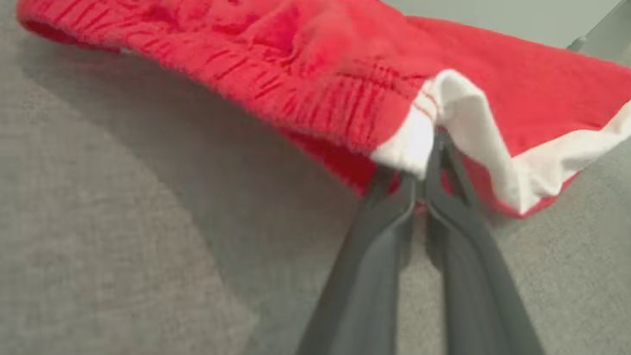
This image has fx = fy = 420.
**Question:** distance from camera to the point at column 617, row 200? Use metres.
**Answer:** 0.298

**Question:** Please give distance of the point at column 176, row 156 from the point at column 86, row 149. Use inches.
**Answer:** 1.1

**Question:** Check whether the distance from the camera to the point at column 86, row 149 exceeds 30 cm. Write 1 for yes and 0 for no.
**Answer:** 0

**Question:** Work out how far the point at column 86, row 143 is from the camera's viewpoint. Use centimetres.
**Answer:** 16.8

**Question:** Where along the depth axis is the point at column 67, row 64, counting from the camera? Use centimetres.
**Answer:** 18.6

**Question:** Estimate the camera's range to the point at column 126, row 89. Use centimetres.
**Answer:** 18.8

